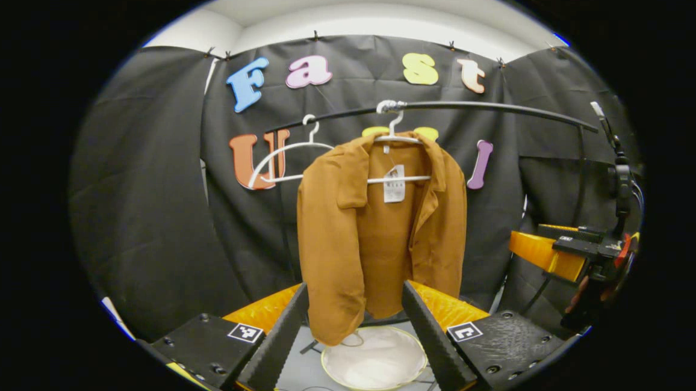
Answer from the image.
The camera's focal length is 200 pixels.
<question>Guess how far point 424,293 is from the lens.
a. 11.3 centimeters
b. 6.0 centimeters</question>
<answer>a</answer>
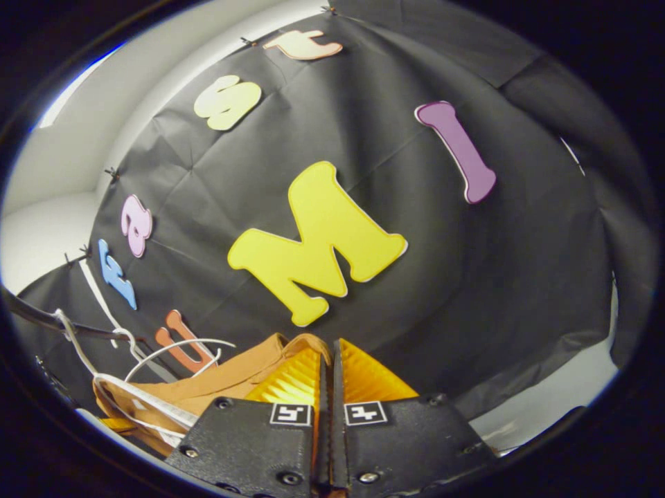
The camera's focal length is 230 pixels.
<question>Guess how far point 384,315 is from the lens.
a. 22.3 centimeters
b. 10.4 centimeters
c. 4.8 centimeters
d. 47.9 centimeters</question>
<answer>d</answer>
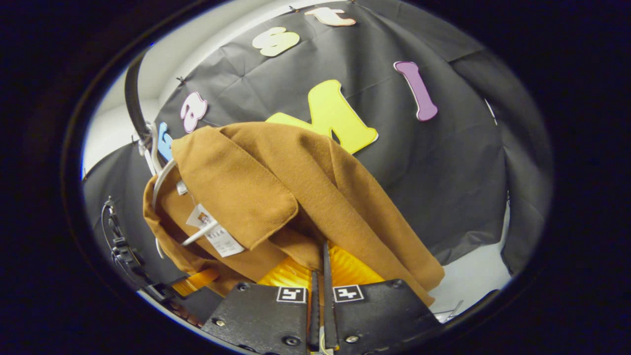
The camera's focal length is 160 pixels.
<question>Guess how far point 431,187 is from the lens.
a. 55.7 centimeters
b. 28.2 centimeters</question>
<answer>a</answer>
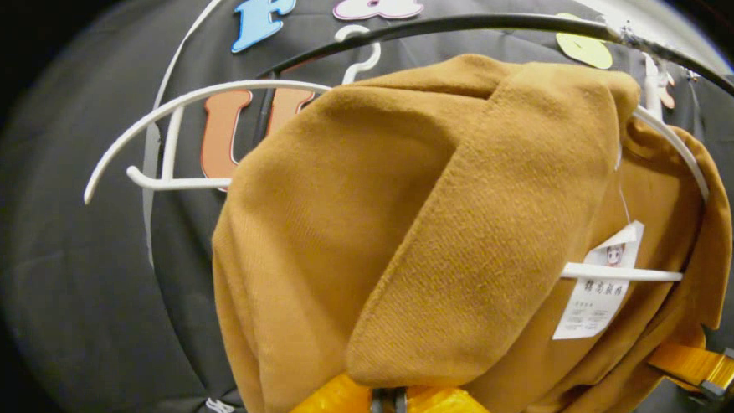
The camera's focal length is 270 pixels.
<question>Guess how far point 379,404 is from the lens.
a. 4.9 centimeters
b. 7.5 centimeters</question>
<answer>b</answer>
